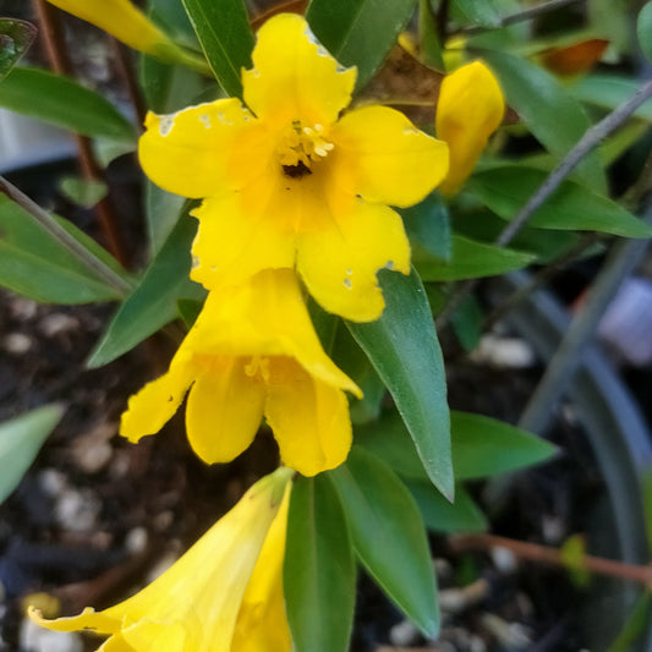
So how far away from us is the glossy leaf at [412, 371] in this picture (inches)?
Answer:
4.5 inches
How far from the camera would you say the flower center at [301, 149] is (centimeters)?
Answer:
11.8 centimeters
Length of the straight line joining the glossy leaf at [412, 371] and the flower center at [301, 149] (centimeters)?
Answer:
2.7 centimeters
